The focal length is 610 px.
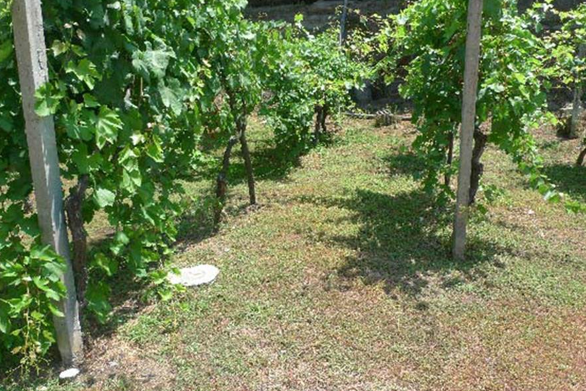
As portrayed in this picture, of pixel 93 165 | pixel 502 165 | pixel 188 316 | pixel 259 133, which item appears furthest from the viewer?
pixel 259 133

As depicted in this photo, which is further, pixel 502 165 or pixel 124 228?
pixel 502 165

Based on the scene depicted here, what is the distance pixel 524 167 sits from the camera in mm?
4927

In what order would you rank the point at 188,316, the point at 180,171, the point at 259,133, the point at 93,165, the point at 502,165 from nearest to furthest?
the point at 93,165, the point at 188,316, the point at 180,171, the point at 502,165, the point at 259,133

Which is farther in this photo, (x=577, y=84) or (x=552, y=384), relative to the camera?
(x=577, y=84)

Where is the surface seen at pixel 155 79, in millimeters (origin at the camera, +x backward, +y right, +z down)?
(-3697, -827, -701)

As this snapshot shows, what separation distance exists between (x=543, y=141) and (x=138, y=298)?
7.23 m

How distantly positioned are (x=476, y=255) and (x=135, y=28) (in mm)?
3223

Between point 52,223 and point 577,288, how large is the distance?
12.0 feet

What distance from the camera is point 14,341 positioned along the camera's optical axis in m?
3.55

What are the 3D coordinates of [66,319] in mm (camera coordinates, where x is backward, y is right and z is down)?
(-3430, -1272, 698)

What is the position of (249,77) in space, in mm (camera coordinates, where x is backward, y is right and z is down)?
(-5376, -380, -1036)

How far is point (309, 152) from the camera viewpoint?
9040 millimetres

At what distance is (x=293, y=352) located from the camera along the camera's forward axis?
3.70m

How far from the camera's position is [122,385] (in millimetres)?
3354

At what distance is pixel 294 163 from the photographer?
336 inches

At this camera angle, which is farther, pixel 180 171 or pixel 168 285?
pixel 180 171

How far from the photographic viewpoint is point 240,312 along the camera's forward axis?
4.15 meters

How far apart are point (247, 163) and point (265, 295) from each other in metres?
2.26

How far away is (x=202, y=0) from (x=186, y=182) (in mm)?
3860

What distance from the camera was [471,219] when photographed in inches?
232

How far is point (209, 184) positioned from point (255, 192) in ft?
3.07

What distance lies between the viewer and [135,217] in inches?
145
